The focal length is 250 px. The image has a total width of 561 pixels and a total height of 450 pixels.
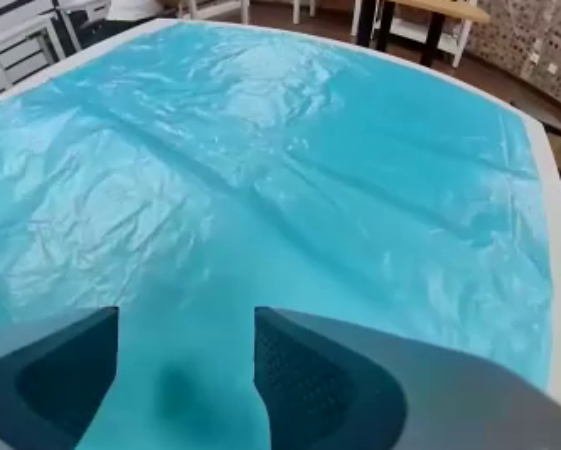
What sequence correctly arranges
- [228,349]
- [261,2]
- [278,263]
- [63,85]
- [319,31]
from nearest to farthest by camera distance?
[228,349], [278,263], [63,85], [319,31], [261,2]

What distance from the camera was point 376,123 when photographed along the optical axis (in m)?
0.237

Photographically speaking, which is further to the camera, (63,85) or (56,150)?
(63,85)

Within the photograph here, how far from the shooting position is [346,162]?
0.204 metres

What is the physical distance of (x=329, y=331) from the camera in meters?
0.078

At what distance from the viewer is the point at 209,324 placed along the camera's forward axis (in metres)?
0.128

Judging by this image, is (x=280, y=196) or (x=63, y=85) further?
(x=63, y=85)

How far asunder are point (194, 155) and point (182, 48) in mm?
277

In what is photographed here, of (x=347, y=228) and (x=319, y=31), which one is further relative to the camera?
(x=319, y=31)

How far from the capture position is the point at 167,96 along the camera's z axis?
0.798 ft

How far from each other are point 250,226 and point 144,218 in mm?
73

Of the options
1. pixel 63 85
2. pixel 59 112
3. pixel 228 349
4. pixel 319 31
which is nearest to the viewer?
pixel 228 349

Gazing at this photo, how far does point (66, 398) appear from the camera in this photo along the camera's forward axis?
5.5 cm

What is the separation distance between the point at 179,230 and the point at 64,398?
0.377ft

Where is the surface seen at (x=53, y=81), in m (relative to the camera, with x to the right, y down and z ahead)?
(-0.364, -0.237, 0.265)

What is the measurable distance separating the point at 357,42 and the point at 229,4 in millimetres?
3104

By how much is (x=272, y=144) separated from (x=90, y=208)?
0.156 meters

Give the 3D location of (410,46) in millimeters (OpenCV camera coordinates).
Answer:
(1586, -1853, 2479)

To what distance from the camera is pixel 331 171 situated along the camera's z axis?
0.197 metres

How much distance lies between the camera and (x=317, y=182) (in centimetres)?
18.9

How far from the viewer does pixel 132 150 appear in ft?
0.626

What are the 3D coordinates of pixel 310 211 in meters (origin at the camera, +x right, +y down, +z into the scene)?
(0.020, -0.009, 0.175)

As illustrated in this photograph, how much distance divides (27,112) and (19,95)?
4.19 inches
